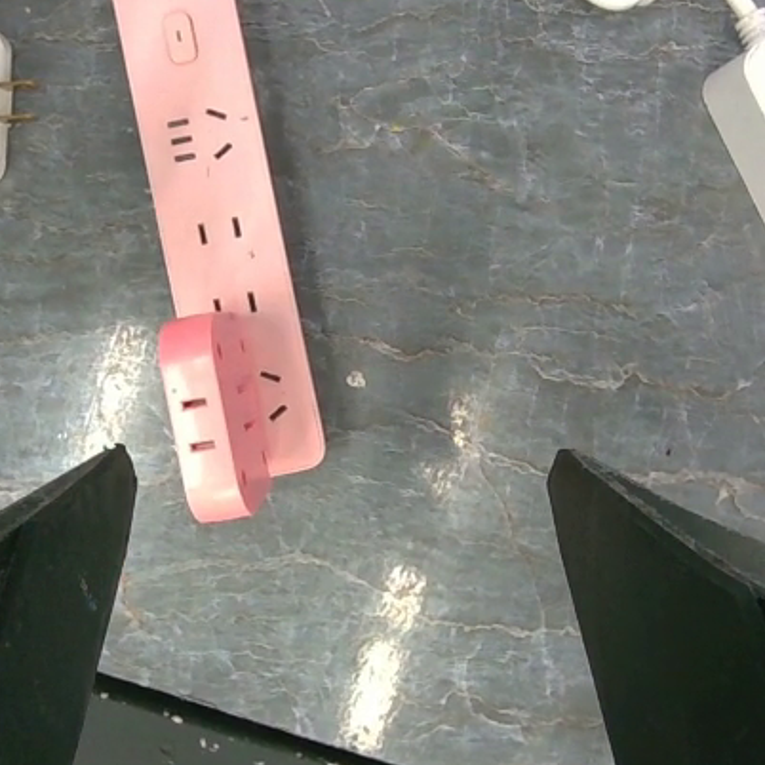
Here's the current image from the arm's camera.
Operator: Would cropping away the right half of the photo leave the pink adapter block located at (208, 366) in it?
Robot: yes
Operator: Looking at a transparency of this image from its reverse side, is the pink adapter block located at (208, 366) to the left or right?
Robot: right
